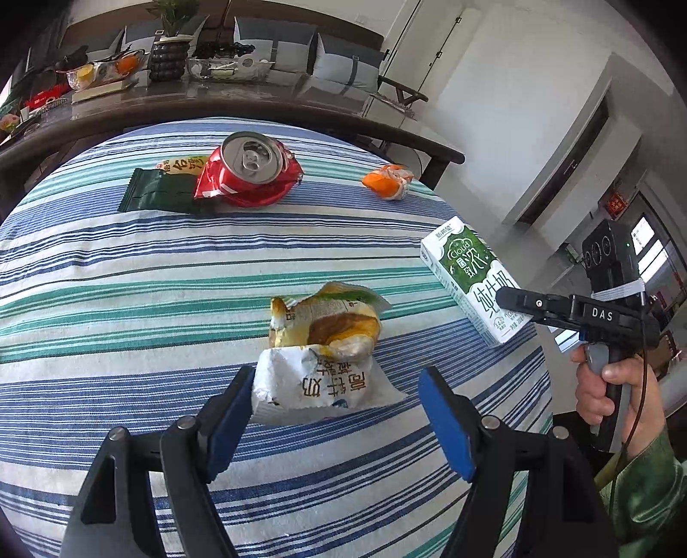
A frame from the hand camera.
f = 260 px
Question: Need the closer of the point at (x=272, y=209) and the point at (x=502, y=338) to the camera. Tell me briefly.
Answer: That's the point at (x=502, y=338).

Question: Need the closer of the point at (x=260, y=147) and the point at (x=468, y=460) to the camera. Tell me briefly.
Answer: That's the point at (x=468, y=460).

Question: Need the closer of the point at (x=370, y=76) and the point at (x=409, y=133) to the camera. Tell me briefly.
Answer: That's the point at (x=409, y=133).

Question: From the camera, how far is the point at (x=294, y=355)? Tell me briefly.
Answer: Depth: 0.105 m.

